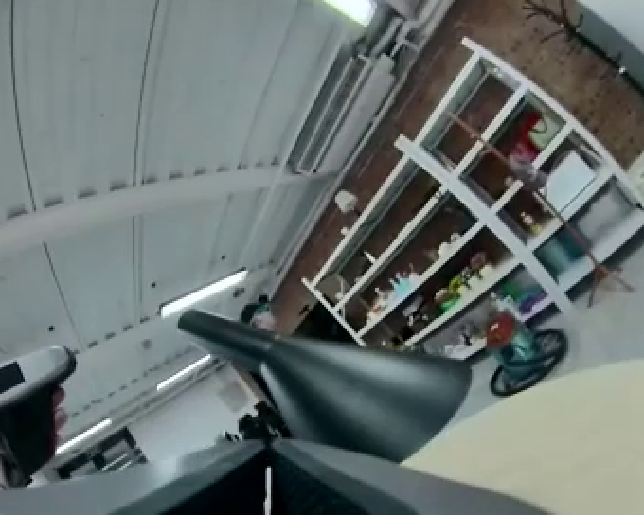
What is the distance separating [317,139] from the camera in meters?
2.804

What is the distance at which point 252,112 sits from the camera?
88.10 inches

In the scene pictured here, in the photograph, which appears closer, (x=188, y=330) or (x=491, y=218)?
(x=188, y=330)

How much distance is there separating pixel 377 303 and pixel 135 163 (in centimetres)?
272.5

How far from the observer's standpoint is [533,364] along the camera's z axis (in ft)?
5.312

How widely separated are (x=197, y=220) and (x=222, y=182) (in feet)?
1.776

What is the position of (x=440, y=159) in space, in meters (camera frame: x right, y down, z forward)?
(1.157, -0.960, 2.731)

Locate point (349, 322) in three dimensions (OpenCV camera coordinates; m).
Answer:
(0.353, 0.803, 3.488)

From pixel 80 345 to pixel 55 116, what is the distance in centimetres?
250.5

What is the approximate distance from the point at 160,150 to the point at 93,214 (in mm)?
653

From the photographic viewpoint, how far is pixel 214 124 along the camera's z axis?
2031mm

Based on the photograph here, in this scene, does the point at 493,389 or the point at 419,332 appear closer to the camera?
the point at 493,389

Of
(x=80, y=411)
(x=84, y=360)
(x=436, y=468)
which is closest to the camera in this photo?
(x=436, y=468)

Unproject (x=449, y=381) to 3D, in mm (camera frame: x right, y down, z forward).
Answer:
(89, 80, 176)

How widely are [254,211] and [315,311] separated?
5.514 ft

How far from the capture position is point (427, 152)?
102.42 inches

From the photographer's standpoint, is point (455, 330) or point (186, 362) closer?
point (455, 330)

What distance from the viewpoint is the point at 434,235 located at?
3.013 metres

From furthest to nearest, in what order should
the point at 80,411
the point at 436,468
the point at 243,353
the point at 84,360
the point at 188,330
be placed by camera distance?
the point at 80,411 → the point at 84,360 → the point at 436,468 → the point at 188,330 → the point at 243,353

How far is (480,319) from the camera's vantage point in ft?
9.403

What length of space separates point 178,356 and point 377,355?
5.103 metres

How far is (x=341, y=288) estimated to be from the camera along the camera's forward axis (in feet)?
12.625

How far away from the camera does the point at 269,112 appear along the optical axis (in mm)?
2380
